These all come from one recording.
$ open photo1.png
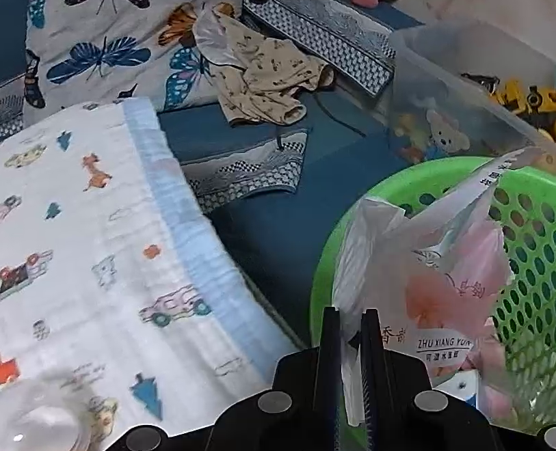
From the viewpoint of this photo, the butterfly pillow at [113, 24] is 88.1 centimetres away.
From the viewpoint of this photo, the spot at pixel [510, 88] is 60.9 centimetres away.
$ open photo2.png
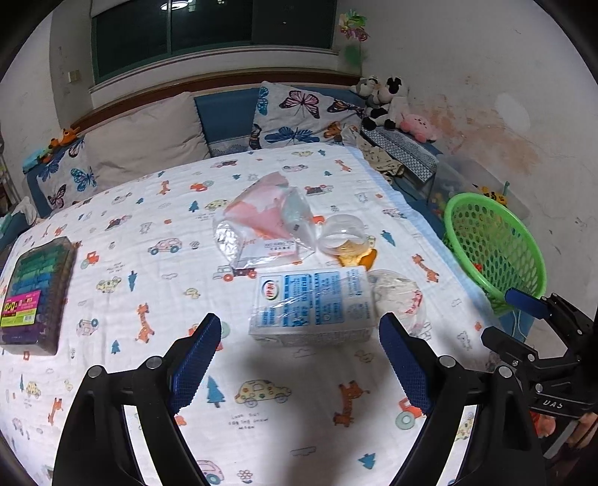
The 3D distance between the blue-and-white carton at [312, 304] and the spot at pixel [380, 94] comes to 134.3 centimetres.
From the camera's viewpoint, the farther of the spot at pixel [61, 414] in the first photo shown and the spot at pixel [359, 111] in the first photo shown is the spot at pixel [359, 111] in the first photo shown.
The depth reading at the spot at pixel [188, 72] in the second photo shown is 116.2 centimetres.
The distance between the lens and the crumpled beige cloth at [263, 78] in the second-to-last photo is 93.3 centimetres.
